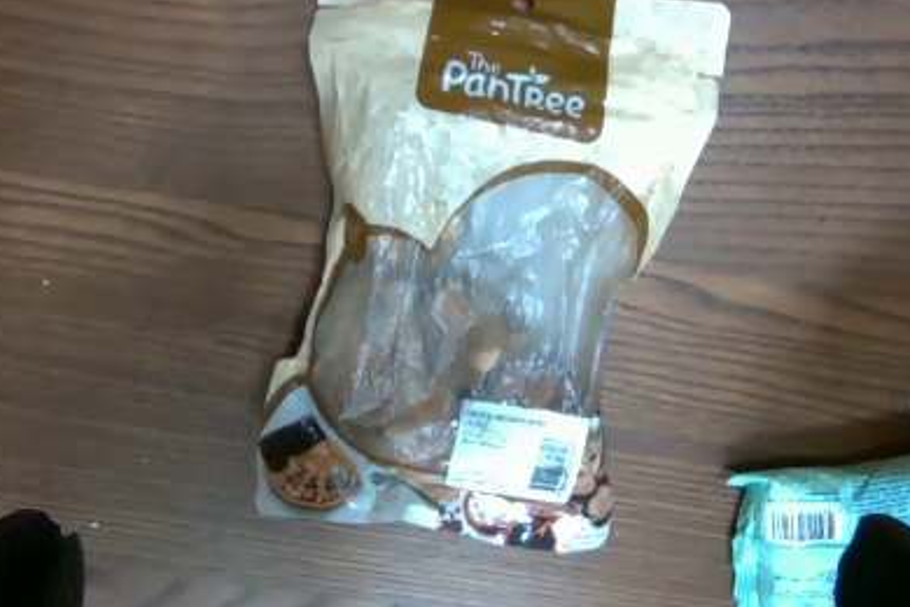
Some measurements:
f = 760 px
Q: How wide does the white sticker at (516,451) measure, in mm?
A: About 49 millimetres
